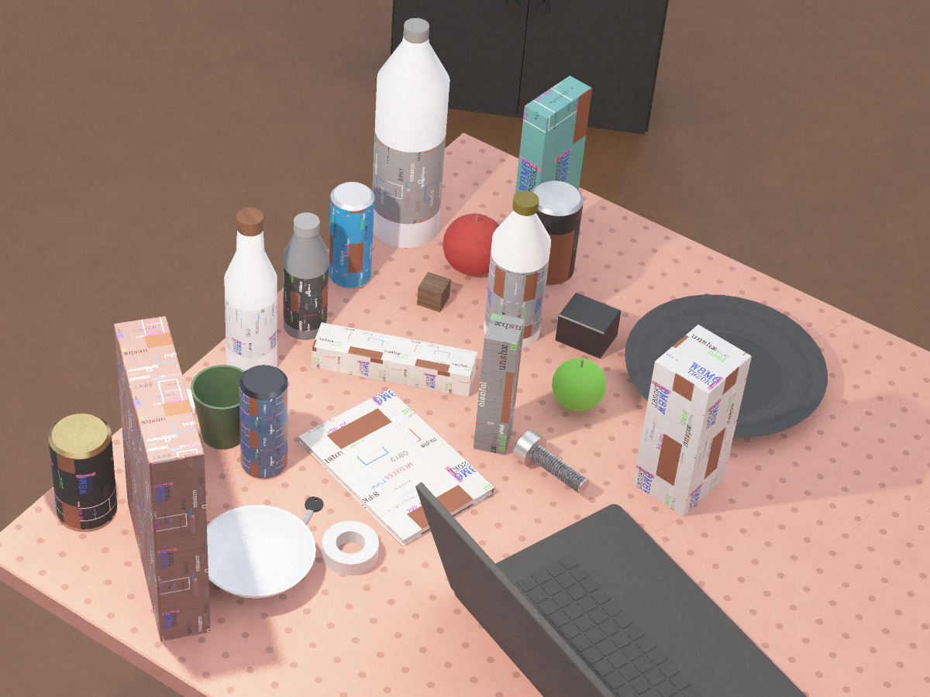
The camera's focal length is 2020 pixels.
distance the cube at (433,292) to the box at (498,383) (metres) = 0.26
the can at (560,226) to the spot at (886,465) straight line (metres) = 0.48
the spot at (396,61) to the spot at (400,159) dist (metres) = 0.13
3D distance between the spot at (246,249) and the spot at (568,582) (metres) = 0.51
